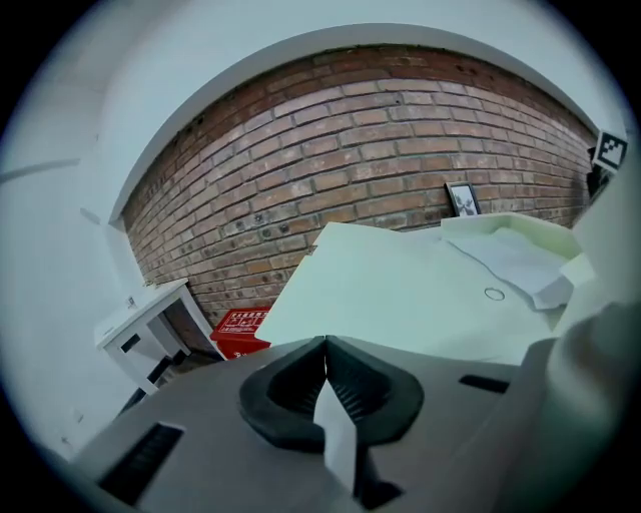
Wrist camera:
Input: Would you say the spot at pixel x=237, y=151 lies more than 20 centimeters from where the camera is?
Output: Yes.
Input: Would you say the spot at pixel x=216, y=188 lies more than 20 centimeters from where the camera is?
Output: Yes.
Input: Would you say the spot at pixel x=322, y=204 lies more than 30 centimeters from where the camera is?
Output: Yes.
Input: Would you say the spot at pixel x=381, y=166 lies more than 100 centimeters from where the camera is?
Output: No.
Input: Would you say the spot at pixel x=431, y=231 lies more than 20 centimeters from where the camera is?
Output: Yes.
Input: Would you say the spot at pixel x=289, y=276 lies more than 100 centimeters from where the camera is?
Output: No.
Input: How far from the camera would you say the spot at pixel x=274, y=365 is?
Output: ~6.4 centimeters.
